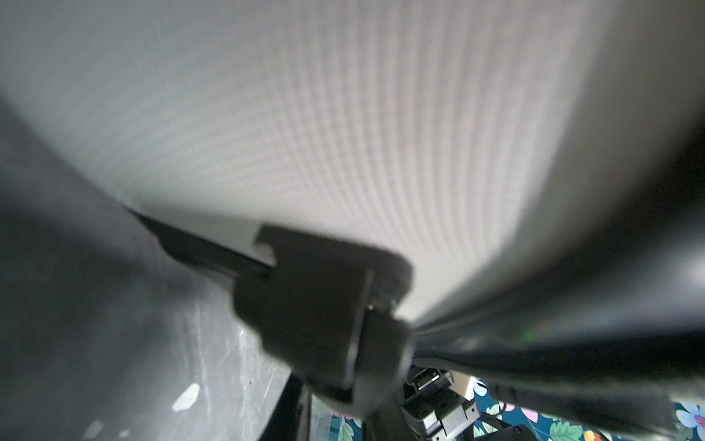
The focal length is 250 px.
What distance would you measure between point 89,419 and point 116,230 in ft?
0.146

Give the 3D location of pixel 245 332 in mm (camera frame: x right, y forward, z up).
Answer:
(-48, 127, -53)

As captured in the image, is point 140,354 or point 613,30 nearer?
point 613,30

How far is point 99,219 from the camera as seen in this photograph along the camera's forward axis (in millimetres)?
60

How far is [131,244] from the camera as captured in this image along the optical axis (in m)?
0.068

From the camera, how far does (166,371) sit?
3.20 inches

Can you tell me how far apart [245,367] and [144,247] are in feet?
0.285

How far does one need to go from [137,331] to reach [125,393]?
1.6 centimetres

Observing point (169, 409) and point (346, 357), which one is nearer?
point (346, 357)

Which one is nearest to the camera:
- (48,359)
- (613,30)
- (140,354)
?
(613,30)

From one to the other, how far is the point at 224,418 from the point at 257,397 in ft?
0.106

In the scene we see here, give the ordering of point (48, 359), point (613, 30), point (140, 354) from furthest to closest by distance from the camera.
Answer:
point (140, 354) → point (48, 359) → point (613, 30)

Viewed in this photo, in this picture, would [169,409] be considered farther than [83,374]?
Yes

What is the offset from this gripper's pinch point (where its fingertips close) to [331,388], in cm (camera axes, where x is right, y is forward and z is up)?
(-0.1, -4.1, 1.7)

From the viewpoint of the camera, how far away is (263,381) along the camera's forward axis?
15.0cm

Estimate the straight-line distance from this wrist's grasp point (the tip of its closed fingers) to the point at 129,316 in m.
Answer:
0.068

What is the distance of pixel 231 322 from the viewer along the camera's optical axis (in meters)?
0.116

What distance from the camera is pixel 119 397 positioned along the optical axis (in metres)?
0.067

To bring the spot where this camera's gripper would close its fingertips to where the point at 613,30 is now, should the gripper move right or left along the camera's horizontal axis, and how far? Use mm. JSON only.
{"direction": "right", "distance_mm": 30}

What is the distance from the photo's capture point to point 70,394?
5.7cm

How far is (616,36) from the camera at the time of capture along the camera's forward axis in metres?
0.026

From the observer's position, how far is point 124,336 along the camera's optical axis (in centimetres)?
6.7

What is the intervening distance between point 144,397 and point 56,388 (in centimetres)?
2.6

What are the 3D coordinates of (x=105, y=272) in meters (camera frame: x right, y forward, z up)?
(-0.059, 0.062, -0.012)

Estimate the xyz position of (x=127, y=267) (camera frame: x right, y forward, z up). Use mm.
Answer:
(-58, 68, -11)

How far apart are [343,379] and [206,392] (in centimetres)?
8.8
